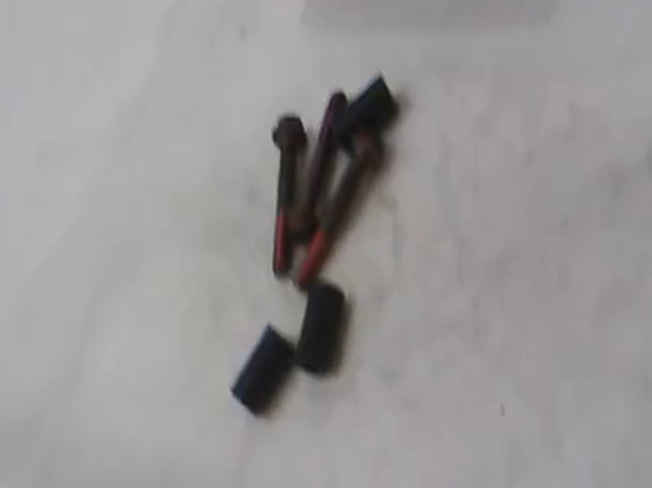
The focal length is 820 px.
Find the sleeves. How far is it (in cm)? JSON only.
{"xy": [321, 327], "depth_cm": 34.6}
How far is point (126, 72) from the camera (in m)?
0.48
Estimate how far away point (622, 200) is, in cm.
30.1
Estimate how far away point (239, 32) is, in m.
0.45
